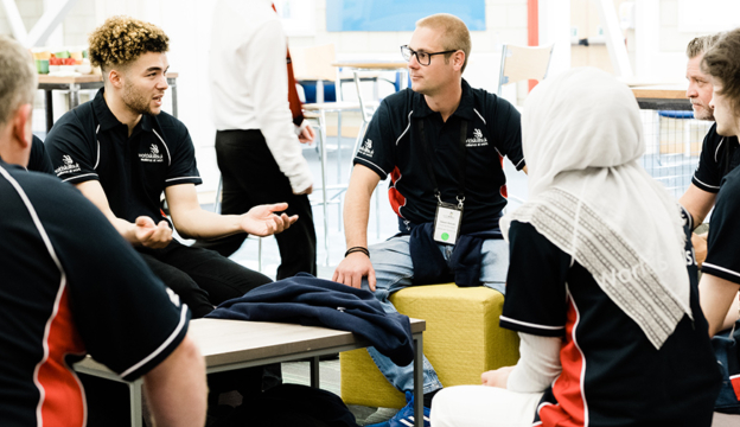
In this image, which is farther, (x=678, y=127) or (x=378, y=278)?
(x=678, y=127)

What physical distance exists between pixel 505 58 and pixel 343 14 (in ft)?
22.7

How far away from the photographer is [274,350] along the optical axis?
1.64 m

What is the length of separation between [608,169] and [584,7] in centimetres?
1017

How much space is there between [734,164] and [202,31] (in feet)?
15.2

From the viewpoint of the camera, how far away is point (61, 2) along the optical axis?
641cm

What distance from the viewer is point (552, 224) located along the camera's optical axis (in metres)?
1.41

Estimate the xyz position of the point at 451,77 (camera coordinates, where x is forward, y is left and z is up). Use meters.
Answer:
(2.89, -0.28, 0.47)

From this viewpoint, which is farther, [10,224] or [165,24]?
[165,24]

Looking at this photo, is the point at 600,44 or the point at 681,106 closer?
the point at 681,106

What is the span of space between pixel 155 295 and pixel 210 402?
1.47 m

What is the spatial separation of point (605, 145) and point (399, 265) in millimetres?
1412

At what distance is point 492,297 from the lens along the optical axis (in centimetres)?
255

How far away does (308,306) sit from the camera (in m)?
1.81

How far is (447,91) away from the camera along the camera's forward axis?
2.88 m

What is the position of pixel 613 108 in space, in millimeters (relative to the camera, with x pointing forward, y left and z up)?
(1420, -413, 178)

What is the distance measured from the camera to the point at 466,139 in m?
2.87

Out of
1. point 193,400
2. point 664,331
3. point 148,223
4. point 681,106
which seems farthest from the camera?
point 681,106

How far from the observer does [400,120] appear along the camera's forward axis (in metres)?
2.92

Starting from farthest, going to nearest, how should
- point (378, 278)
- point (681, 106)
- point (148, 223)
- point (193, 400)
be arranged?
point (681, 106) > point (378, 278) > point (148, 223) > point (193, 400)

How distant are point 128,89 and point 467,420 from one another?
163cm

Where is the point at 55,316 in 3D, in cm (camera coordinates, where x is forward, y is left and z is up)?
(101, 38, -12)

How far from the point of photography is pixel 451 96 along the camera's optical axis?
289 centimetres
